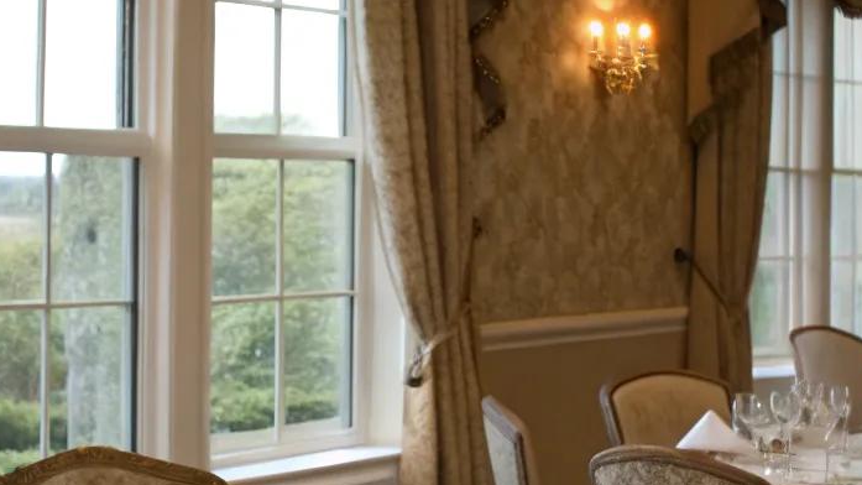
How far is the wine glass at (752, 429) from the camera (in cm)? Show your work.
Edges: (737, 393), (766, 462)
True size ≈ 19.2 cm
Size in the image = √((766 − 737)² + (462 − 393)²) = 75 px
Focal length ≈ 1760 px
Distance = focal length × true size ÷ size in the image = 1760 × 19.2 ÷ 75 = 450.6 cm
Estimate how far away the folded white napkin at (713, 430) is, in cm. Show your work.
Edges: (679, 440), (750, 449)
True size ≈ 18.6 cm
Size in the image = √((750 − 679)² + (449 − 440)²) = 72 px
Distance = focal length × true size ÷ size in the image = 1760 × 18.6 ÷ 72 = 454.7 cm
